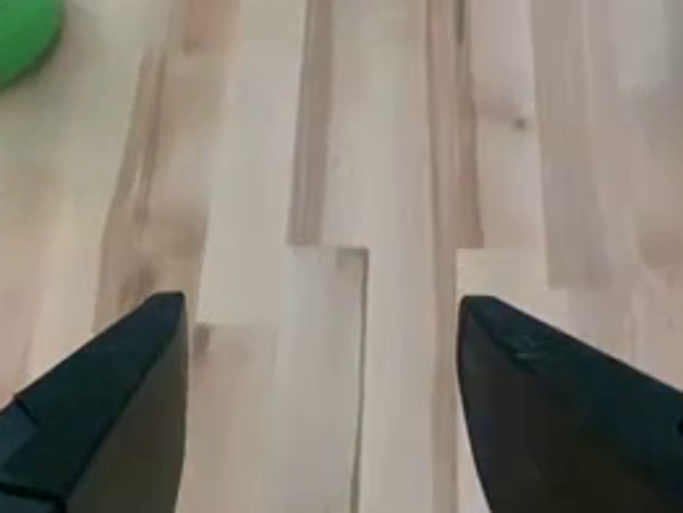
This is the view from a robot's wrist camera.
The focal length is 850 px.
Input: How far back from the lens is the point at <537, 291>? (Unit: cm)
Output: 43.0 centimetres
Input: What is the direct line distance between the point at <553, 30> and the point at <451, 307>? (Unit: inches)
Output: 7.1 inches
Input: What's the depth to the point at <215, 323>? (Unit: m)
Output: 0.439 metres
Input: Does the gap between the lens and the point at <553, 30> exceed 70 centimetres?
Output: No
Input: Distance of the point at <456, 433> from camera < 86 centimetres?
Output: Yes
